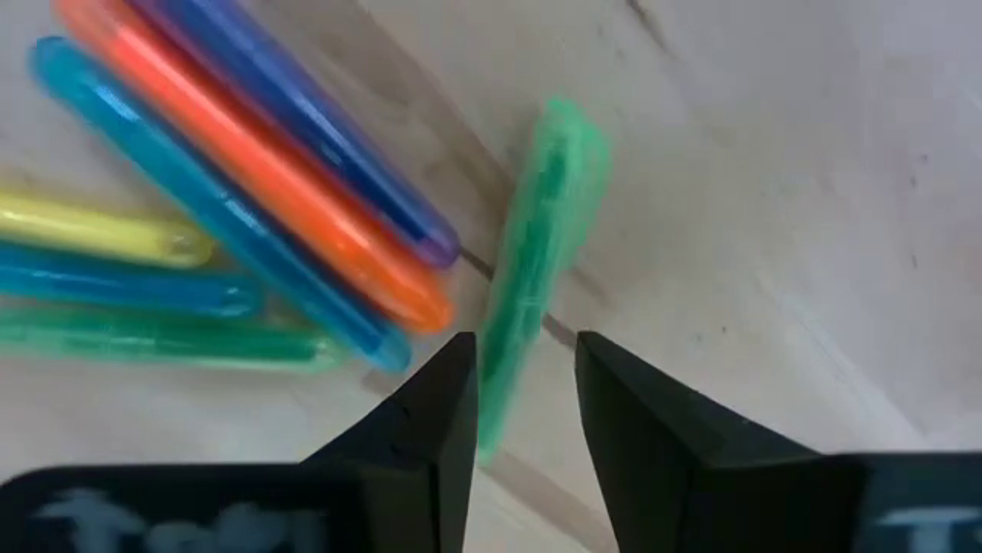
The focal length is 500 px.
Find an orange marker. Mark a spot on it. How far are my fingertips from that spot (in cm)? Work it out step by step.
Where the fingertips would meet: at (537, 357), depth ≈ 10.9 cm
Orange marker: at (301, 192), depth ≈ 9.5 cm
Forward = object depth − fingertip depth = 9.5 − 10.9 = -1.4 cm
Right of the fingertips ≈ -4.6 cm
Down from the fingertips ≈ -3.4 cm
Total distance = √(forward² + right² + down²) = √((-1.4)² + (-4.6)² + (-3.4)²) = 5.9 cm
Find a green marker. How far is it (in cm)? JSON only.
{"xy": [560, 191], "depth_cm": 9.5}
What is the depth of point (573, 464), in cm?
13.0
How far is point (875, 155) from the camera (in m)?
0.093
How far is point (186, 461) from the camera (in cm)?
13.7
